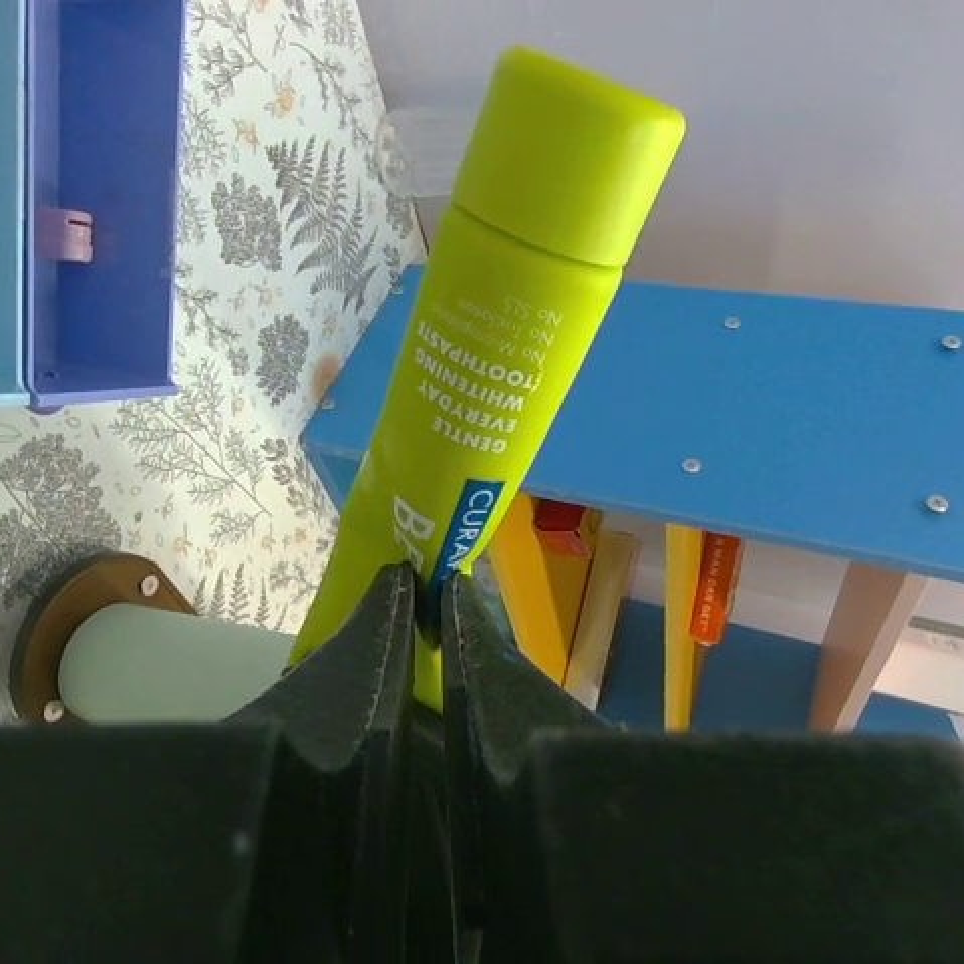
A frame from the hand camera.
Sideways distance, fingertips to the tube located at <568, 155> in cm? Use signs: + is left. -2.0
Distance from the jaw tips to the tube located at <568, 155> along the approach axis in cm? 2.4
